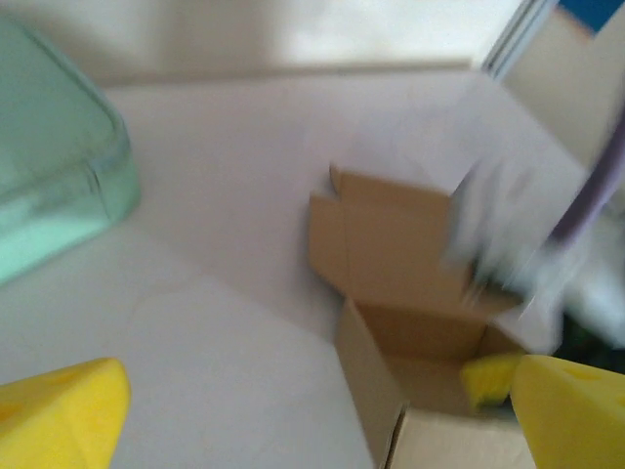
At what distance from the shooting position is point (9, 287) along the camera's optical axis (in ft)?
1.063

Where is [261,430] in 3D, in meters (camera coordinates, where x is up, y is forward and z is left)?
(-0.159, 0.309, 0.042)

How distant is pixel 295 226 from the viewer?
1.418ft

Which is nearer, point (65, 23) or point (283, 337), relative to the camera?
point (283, 337)

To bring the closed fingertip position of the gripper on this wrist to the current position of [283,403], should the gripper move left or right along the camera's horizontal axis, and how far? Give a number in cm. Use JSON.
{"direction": "left", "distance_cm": 2.6}

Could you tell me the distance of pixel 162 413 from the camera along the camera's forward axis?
29.9cm

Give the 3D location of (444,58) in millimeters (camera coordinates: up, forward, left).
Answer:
(345, 749, -259)

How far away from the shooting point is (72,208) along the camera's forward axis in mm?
324

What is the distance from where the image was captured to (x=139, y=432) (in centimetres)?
28.9

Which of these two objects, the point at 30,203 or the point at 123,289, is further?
the point at 123,289

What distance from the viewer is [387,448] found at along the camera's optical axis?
22.2cm

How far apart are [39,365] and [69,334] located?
0.096ft

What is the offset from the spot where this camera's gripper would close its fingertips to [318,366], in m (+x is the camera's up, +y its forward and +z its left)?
(-0.086, 0.256, -0.004)

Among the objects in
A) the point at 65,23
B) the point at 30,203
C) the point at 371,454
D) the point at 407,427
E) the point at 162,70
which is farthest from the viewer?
the point at 162,70

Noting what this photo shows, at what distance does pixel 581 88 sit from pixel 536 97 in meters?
0.083

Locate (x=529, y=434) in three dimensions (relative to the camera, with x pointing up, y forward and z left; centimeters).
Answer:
(-4.6, 8.7, -5.0)

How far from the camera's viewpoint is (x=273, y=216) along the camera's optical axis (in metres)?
0.433

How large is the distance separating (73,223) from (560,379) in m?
0.370

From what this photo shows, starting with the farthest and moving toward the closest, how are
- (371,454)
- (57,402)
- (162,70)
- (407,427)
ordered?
(162,70) → (371,454) → (407,427) → (57,402)

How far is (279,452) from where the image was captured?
0.303 metres

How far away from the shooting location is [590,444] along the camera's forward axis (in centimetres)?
6.9

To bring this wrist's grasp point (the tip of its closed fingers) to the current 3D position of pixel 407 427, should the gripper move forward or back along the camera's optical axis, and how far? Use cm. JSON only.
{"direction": "forward", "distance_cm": 11.8}

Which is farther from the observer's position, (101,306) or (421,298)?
(421,298)

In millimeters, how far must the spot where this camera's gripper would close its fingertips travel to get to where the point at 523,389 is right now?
48

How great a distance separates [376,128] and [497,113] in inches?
10.35

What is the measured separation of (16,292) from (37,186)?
0.101m

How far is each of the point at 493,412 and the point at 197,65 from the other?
1.827 ft
